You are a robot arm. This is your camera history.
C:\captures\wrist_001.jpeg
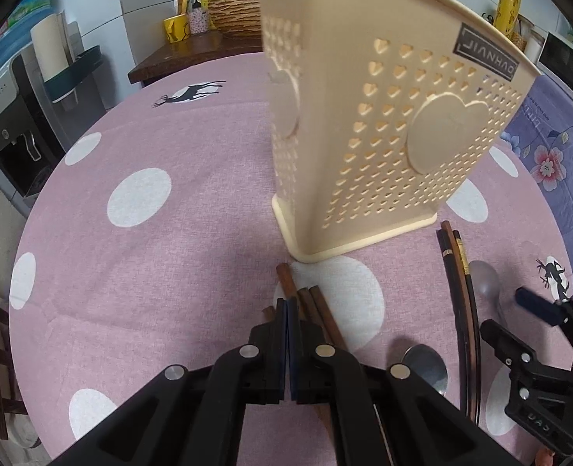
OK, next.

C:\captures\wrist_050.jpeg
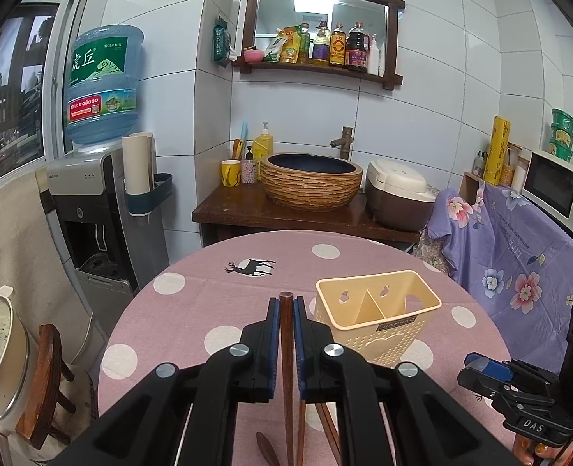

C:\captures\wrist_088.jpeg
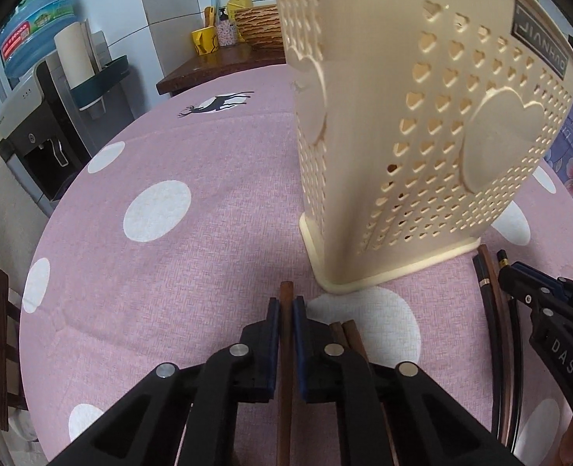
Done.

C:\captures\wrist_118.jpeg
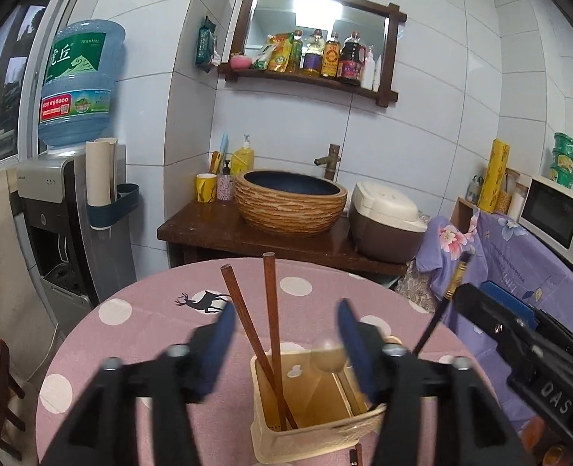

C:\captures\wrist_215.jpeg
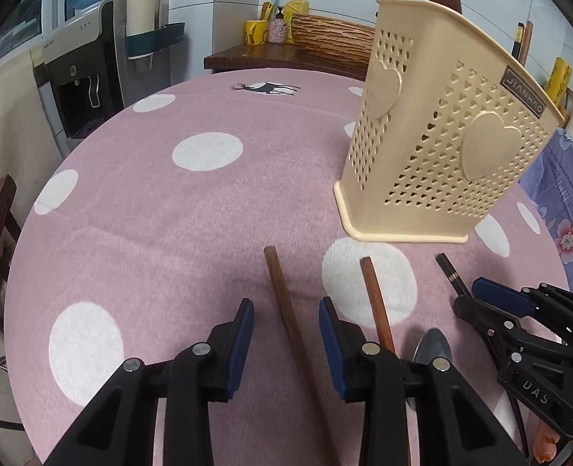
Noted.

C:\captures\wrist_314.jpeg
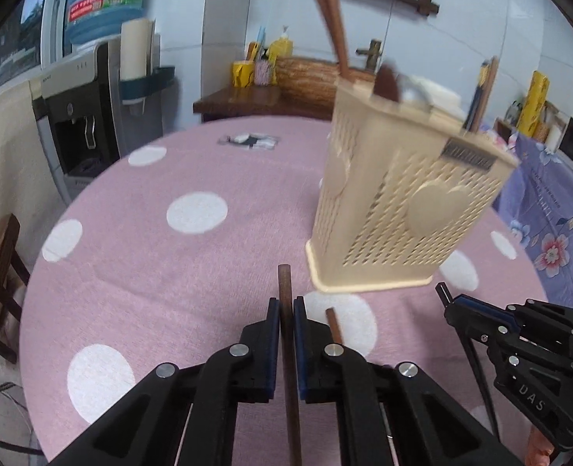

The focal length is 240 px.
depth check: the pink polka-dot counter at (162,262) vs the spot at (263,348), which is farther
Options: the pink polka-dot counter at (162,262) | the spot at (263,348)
the pink polka-dot counter at (162,262)
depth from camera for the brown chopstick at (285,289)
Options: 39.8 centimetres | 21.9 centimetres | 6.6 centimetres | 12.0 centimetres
12.0 centimetres
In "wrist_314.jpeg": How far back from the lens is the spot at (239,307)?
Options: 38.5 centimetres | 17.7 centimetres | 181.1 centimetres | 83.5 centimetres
17.7 centimetres
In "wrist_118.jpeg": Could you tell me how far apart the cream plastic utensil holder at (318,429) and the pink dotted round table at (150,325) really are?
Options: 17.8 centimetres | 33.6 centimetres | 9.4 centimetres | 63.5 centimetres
33.6 centimetres
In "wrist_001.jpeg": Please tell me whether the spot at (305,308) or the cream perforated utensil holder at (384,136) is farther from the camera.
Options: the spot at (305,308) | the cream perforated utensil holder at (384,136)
the spot at (305,308)
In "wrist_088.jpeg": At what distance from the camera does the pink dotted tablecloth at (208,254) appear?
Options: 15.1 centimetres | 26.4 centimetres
15.1 centimetres
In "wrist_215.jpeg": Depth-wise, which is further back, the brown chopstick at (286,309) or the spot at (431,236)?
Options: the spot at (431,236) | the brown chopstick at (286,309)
the spot at (431,236)
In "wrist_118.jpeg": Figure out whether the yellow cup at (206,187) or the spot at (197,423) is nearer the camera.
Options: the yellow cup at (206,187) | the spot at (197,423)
the spot at (197,423)
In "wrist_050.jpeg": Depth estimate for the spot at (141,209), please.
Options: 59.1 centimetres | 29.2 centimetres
59.1 centimetres
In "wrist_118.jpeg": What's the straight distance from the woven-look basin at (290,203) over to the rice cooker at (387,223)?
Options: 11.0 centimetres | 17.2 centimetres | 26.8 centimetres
26.8 centimetres
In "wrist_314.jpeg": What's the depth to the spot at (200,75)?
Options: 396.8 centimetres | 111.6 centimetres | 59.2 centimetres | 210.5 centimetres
59.2 centimetres
